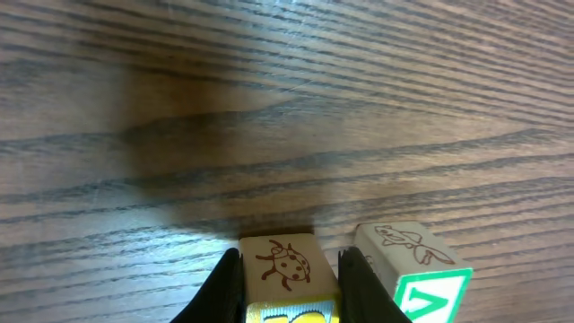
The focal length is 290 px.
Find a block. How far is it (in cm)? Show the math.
Pixel: (291, 286)
Opposite edges: (245, 282), (335, 277)
Span in pixels = sqrt((335 - 245)^2 + (282 - 277)^2) = 90 px
Real span ≈ 2.7 cm
Distance = focal length * real span / span in pixels = 290 * 2.7 / 90 = 8.7 cm
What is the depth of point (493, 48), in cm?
10.4
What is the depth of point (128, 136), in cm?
8.5
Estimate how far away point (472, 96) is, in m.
0.11
